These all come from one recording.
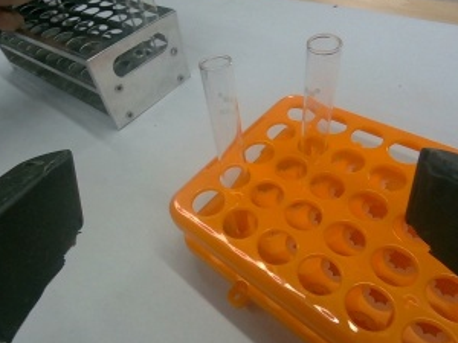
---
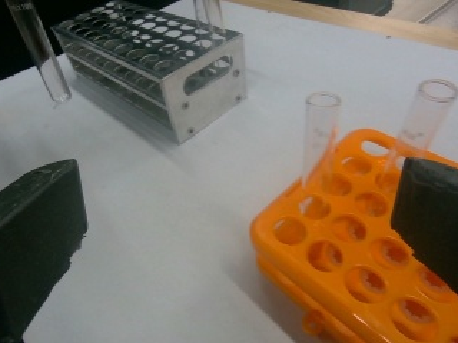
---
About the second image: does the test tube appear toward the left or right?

right

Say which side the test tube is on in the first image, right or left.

right

